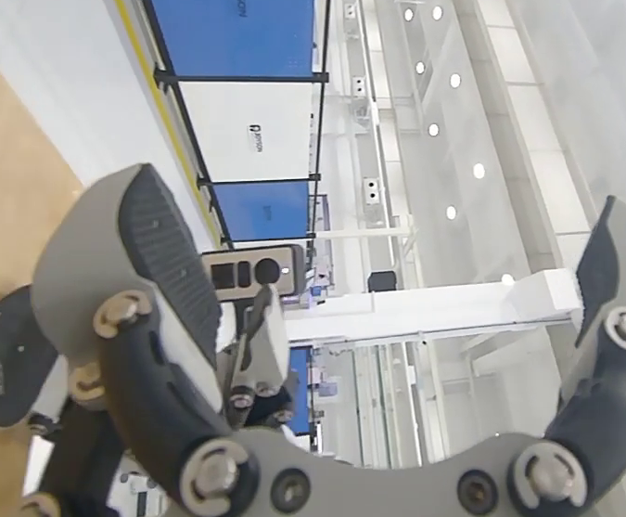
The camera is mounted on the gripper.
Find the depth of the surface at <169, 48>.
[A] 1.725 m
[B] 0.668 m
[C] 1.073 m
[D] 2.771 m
[D] 2.771 m
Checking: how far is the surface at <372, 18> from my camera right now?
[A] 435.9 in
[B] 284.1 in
[A] 435.9 in
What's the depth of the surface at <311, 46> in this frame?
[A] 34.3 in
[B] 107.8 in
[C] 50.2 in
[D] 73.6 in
[B] 107.8 in
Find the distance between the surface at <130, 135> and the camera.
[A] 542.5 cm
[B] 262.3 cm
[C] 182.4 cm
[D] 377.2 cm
[B] 262.3 cm
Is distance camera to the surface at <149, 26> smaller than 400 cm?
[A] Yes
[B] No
[A] Yes
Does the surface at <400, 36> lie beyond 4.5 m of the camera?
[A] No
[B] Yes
[B] Yes
